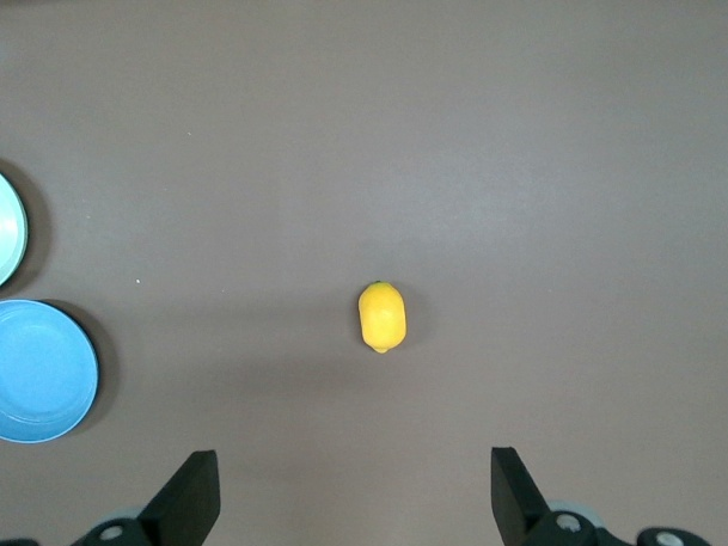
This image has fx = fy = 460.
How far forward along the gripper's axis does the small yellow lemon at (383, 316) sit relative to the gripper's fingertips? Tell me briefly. Still 41 cm.
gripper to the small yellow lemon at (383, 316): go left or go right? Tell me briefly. Hmm, right.
